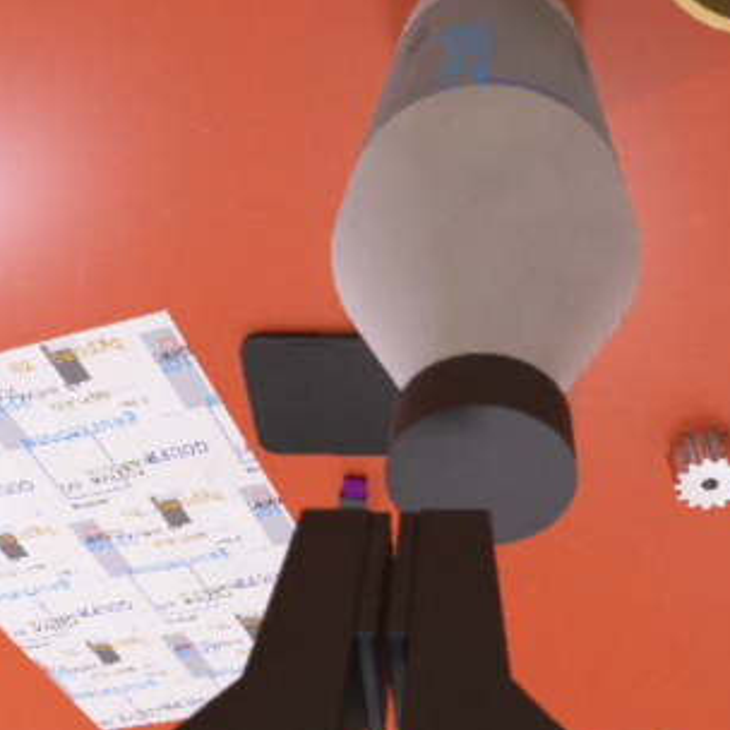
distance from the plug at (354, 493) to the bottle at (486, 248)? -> 0.300 meters
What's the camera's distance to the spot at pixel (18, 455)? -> 0.450 meters
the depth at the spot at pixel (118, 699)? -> 0.580 meters
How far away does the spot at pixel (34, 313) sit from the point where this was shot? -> 0.393 meters
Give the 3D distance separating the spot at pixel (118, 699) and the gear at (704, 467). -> 0.417 meters
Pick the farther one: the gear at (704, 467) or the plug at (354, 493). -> The plug
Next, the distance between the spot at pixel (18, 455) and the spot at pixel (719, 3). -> 0.389 meters
